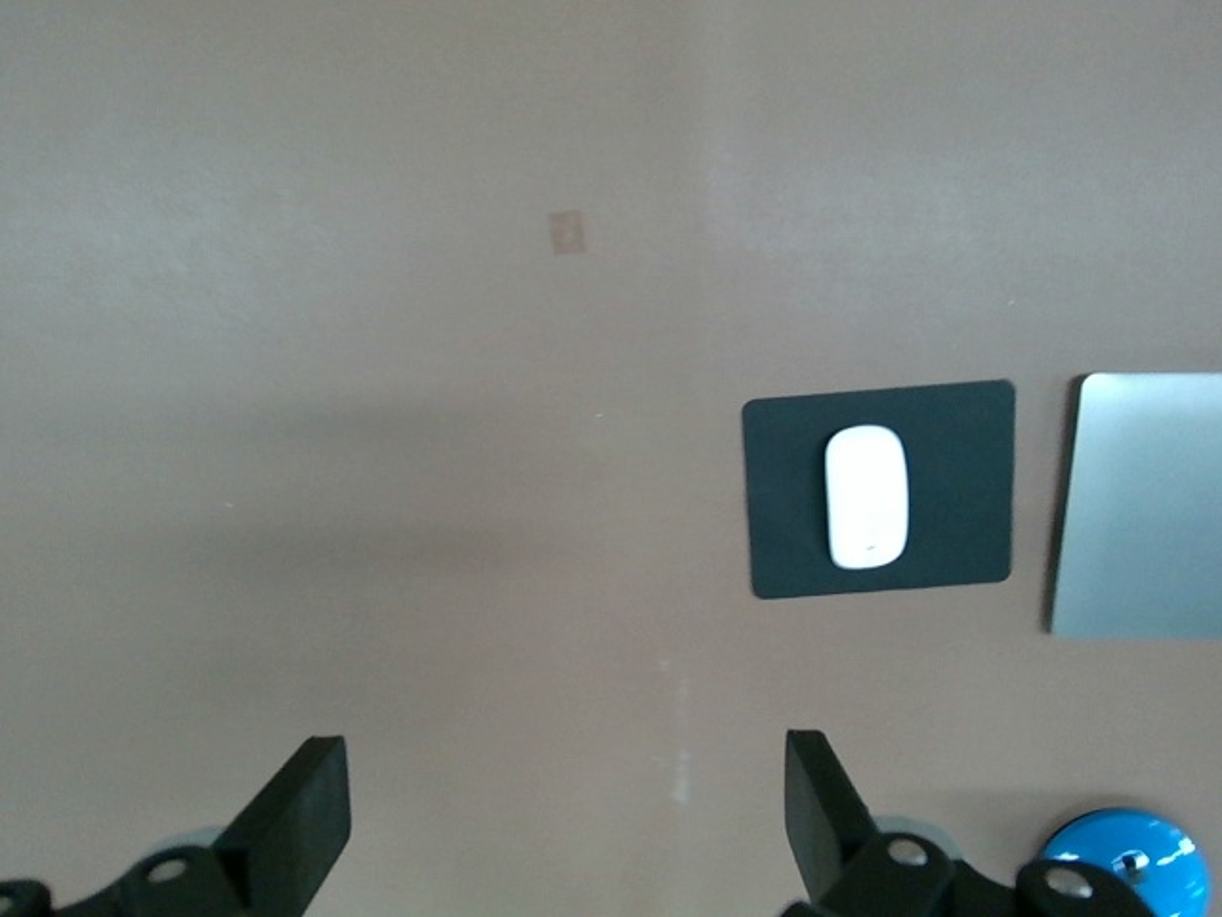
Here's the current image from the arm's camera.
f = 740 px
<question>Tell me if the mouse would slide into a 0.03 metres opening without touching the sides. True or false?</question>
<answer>false</answer>
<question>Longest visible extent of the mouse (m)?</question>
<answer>0.114</answer>
